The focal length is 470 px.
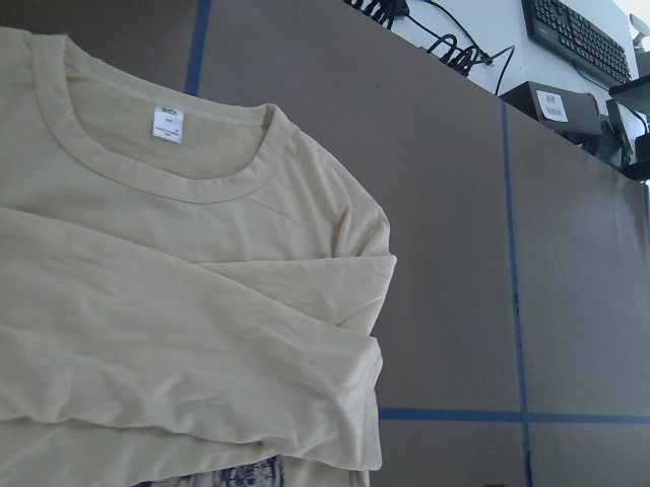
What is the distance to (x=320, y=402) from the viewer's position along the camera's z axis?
33.3 centimetres

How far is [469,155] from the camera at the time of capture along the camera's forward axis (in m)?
0.558

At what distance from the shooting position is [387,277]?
404 millimetres

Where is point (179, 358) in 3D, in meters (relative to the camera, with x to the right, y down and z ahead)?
(-0.095, 0.073, 0.306)

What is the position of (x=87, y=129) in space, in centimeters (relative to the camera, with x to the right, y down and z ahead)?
(-15.6, -7.7, 31.0)

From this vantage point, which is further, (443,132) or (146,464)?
(443,132)

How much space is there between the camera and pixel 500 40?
87.8cm

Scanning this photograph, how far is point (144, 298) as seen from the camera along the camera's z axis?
303 mm

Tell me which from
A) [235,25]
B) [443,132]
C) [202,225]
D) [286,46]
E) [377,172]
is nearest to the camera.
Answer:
[202,225]

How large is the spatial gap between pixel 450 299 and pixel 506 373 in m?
0.110

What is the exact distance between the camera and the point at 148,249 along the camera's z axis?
1.025ft

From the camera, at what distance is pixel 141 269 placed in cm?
30.7

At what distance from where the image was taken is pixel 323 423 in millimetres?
334

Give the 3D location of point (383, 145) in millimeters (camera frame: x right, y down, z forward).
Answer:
(58, -101, 475)

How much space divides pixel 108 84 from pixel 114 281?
13.7 cm

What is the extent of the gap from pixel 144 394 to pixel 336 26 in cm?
38.0

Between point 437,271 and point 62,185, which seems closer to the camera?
point 62,185

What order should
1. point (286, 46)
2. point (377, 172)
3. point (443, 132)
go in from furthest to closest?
point (443, 132) > point (377, 172) > point (286, 46)

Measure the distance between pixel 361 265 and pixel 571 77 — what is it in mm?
898

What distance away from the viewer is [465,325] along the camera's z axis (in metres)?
0.489

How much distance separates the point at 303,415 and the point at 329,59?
325mm

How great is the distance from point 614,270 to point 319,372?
0.588 metres
